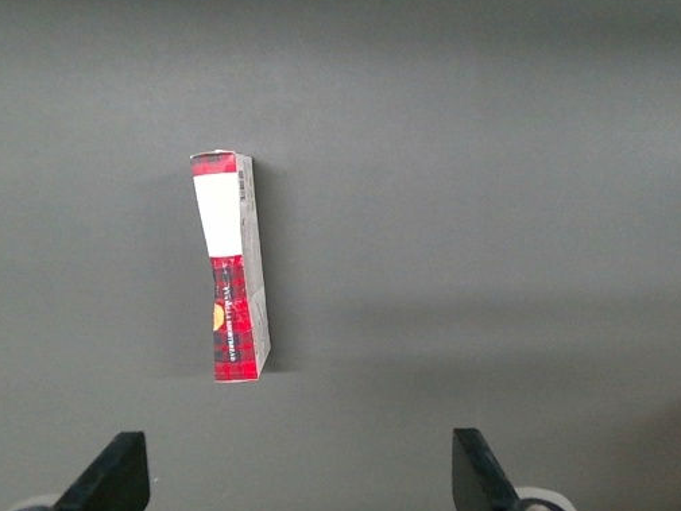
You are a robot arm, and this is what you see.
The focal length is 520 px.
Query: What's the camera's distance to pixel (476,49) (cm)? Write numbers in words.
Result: Fifty centimetres.
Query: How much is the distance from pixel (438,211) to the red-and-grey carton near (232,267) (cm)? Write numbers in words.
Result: Twenty-one centimetres.
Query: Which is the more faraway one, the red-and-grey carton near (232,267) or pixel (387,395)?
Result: Pixel (387,395).
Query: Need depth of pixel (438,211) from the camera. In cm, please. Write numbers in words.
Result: Fifty-three centimetres.
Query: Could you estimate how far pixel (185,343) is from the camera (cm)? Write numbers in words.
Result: Fifty-five centimetres.
